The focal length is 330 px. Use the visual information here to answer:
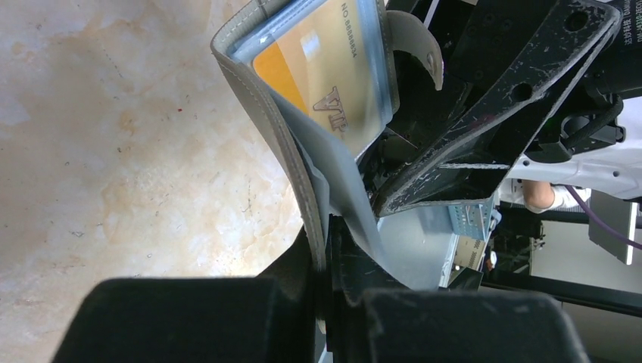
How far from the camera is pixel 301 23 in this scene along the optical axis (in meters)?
0.134

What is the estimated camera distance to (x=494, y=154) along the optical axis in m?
0.171

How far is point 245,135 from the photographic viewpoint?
11.29 inches

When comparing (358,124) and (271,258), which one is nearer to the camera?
(358,124)

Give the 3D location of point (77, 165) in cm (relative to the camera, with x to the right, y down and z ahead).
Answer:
(-14.2, -0.9, 18.4)

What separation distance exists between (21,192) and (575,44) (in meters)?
0.266

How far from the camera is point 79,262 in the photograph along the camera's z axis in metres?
0.186

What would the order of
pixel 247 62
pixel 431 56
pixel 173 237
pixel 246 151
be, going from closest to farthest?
pixel 247 62 → pixel 431 56 → pixel 173 237 → pixel 246 151

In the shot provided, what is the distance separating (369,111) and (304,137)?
0.085 metres

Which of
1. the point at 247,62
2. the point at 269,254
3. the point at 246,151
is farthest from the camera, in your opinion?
the point at 269,254

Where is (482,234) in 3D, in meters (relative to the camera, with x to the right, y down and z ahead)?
(0.408, 0.139, 0.849)

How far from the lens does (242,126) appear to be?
283 mm

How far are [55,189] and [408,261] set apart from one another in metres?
0.568

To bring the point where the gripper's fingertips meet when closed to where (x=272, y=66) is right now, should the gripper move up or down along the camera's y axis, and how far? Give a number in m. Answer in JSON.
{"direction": "up", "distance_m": 0.067}

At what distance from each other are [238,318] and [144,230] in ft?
0.715

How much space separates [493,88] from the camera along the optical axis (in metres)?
0.144

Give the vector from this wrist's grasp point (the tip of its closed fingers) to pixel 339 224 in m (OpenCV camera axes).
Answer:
(0.005, -0.003, -0.020)

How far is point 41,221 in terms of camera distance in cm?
17.1

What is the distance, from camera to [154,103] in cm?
21.9

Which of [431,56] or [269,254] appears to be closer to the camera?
[431,56]

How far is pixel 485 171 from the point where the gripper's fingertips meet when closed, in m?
0.095

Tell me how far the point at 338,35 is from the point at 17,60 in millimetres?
160

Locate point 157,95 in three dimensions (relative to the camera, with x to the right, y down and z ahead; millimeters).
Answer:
(-115, -58, 220)

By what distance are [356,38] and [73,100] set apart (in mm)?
160

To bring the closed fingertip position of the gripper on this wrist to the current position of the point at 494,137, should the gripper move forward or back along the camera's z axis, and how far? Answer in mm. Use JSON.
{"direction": "forward", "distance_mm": 21}

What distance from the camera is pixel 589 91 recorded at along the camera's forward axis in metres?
0.211

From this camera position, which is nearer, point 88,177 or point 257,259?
point 88,177
